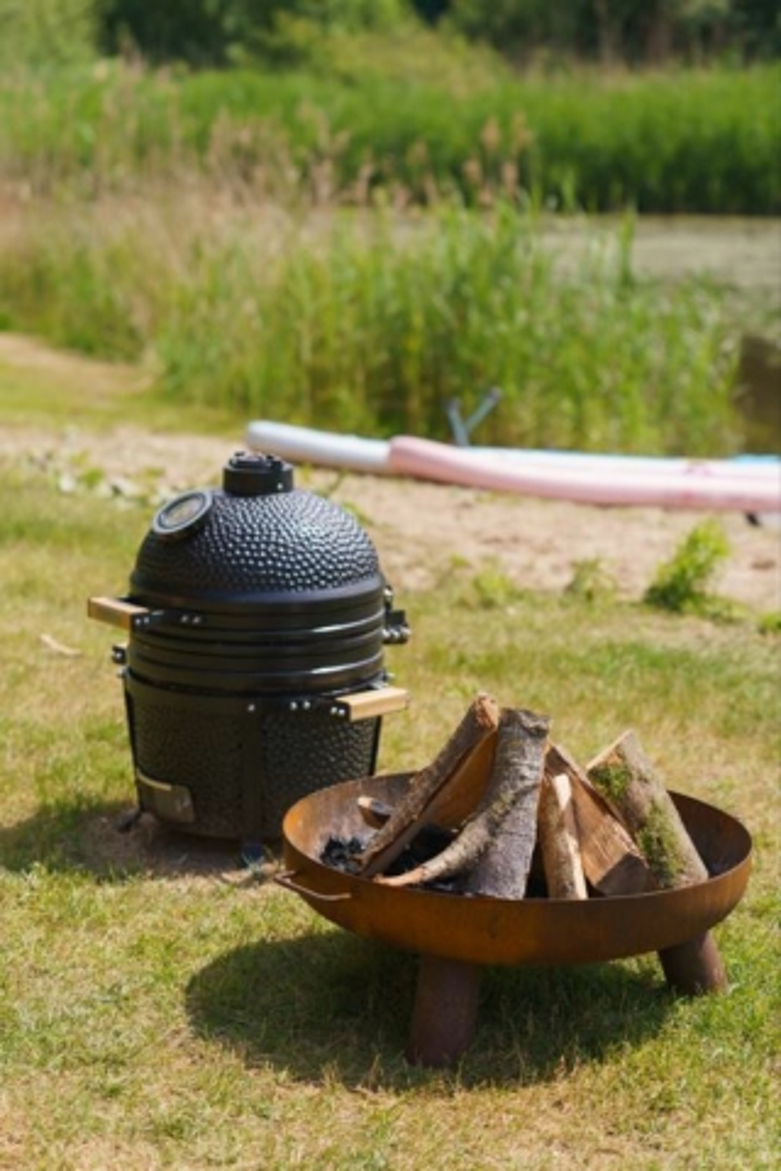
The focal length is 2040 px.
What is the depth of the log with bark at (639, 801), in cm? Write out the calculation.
Edges: (606, 747), (687, 886)
Physical size ≈ 32.0 cm
Size in the image = √((687 − 606)² + (886 − 747)²) = 161 px
Distance = focal length × physical size ÷ size in the image = 2040 × 32.0 ÷ 161 = 405.5 cm
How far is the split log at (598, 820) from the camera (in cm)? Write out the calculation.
Edges: (555, 745), (609, 897)
Physical size ≈ 31.5 cm
Size in the image = √((609 − 555)² + (897 − 745)²) = 161 px
Distance = focal length × physical size ÷ size in the image = 2040 × 31.5 ÷ 161 = 399.1 cm
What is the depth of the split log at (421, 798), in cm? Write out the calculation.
Edges: (497, 704), (363, 876)
Physical size ≈ 43.2 cm
Size in the image = √((497 − 363)² + (876 − 704)²) = 218 px
Distance = focal length × physical size ÷ size in the image = 2040 × 43.2 ÷ 218 = 404.3 cm
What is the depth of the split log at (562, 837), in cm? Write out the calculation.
Edges: (548, 774), (568, 899)
Physical size ≈ 24.6 cm
Size in the image = √((568 − 548)² + (899 − 774)²) = 127 px
Distance = focal length × physical size ÷ size in the image = 2040 × 24.6 ÷ 127 = 395.1 cm
